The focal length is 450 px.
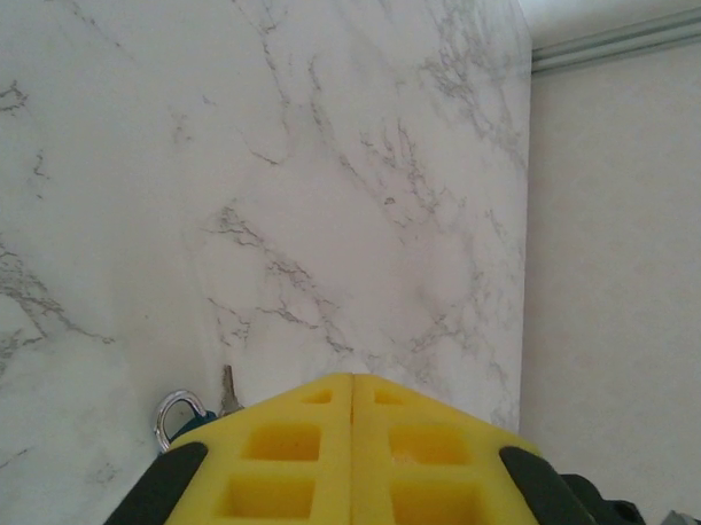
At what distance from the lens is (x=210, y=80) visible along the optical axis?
0.602 ft

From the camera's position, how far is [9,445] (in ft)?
0.41

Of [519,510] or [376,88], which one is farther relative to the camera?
[376,88]

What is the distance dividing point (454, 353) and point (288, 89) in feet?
0.95

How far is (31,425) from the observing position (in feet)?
0.43

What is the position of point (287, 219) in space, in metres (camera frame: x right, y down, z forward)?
(-0.031, -0.021, 0.224)

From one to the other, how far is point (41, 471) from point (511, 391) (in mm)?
555

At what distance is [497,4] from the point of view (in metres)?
0.54

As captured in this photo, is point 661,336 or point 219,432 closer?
point 219,432

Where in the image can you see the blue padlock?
[192, 422]

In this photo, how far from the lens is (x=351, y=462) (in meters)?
0.06

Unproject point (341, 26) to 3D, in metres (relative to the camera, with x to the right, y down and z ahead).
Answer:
(-0.005, -0.140, 0.263)

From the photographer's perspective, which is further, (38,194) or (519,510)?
(38,194)

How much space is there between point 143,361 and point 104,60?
4.10 inches

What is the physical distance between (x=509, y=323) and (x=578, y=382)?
0.16 metres

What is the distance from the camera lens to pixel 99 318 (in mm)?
146

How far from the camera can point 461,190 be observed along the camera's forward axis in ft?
1.43

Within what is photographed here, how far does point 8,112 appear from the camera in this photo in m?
0.12
